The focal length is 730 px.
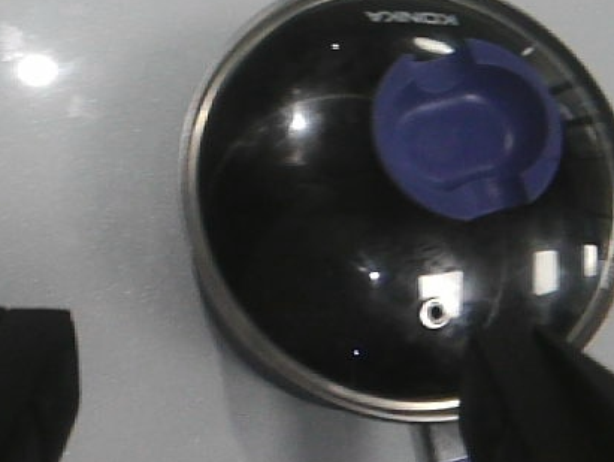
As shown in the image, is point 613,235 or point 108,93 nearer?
point 613,235

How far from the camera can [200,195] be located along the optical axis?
26.2 cm

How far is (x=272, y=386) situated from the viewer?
337 millimetres

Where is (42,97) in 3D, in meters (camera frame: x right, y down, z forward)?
(-0.129, -0.065, 0.351)

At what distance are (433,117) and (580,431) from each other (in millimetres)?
155

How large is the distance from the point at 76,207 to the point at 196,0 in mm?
126

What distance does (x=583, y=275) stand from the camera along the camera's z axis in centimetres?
27.5

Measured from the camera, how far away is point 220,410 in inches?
12.97

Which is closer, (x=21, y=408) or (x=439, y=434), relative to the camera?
(x=21, y=408)

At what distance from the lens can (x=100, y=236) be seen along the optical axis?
0.34 metres

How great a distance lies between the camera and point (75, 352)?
107mm

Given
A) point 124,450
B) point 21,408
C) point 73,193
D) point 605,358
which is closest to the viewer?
point 21,408

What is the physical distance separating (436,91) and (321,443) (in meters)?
0.17

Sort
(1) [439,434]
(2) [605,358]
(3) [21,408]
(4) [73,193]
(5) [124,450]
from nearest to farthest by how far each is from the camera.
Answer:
(3) [21,408] < (1) [439,434] < (5) [124,450] < (4) [73,193] < (2) [605,358]

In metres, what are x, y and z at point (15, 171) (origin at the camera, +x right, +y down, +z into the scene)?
(-0.137, -0.028, 0.339)

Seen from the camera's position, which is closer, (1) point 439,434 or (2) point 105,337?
(1) point 439,434

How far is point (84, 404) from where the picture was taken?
32.0 centimetres

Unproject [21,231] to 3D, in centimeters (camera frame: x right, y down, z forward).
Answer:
(-13.1, 0.0, 33.3)

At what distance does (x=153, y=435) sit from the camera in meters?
0.32

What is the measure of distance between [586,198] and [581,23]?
175mm

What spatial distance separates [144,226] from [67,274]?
0.133ft

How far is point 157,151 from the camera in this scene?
13.92 inches

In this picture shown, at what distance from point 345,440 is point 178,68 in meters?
0.20
